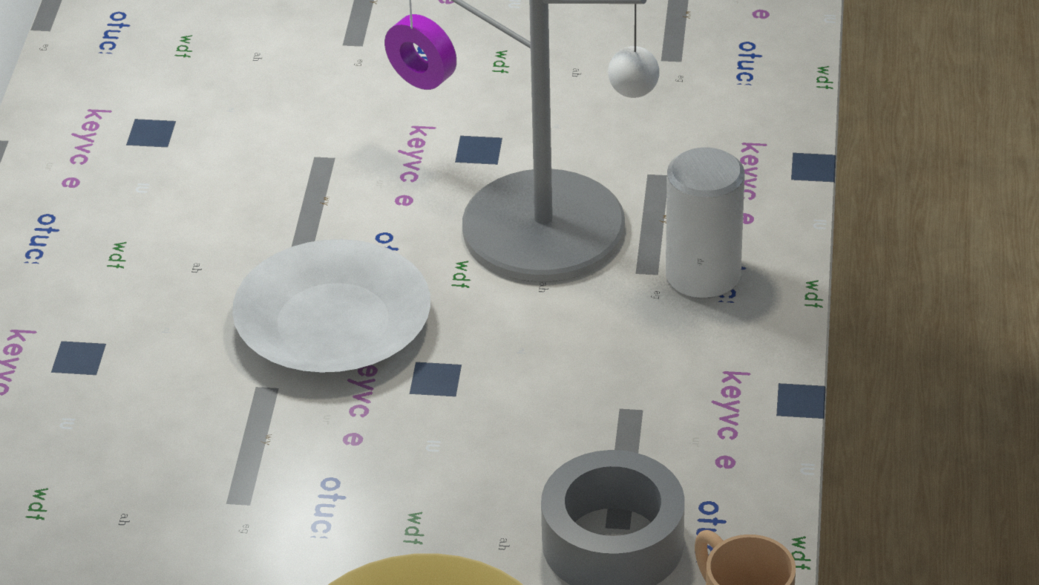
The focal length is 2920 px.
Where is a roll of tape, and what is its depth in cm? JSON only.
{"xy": [612, 490], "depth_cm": 234.4}
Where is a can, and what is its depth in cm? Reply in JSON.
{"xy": [704, 222], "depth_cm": 248.1}
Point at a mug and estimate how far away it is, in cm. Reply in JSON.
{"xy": [743, 560], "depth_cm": 223.9}
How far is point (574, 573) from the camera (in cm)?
228.4
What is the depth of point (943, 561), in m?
3.553
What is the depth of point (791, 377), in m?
2.467
